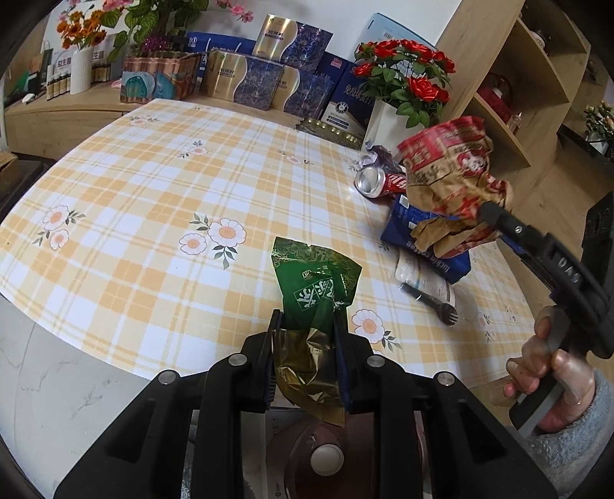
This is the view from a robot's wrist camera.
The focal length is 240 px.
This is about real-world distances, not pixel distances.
Q1. Checking: how far is pixel 389,346 from pixel 202,387? Tell me briefly.
A1. About 20.1 cm, straight-line.

Q2. Determine whether pixel 368,161 is located at a distance greater than 20 cm from the camera.
A2. yes

Q3. How far is pixel 128,269 from where the picture was taken? Tell me briefly.
A3. Roughly 16.3 cm.

Q4. What is the depth value of pixel 389,346? Tell me briefly.
A4. Close to 21.8 cm.

